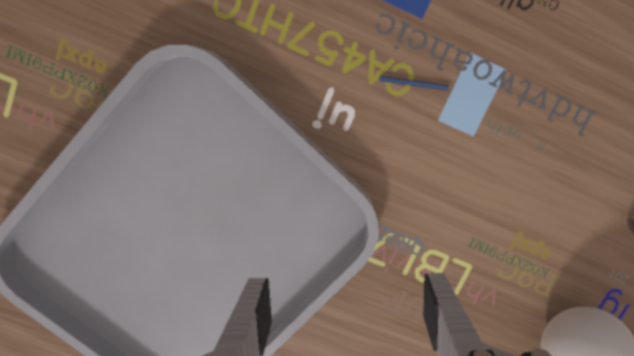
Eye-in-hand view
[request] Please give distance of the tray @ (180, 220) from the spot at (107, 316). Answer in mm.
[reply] My estimate is 77 mm.
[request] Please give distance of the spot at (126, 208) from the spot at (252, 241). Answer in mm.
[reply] My estimate is 72 mm.
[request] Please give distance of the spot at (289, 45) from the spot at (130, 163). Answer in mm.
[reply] My estimate is 108 mm.
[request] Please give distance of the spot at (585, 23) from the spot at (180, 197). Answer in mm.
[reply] My estimate is 239 mm.
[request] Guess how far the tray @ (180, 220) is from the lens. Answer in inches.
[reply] Its depth is about 11.2 in.
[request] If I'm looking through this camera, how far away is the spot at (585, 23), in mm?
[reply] I'd say 254 mm.
